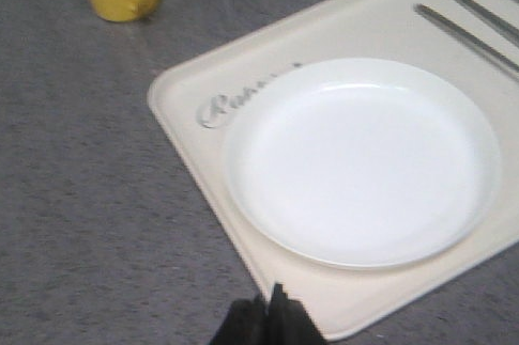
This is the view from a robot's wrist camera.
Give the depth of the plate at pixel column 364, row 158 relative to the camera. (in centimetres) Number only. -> 37.9
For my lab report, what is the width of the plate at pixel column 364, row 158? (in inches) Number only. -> 7.3
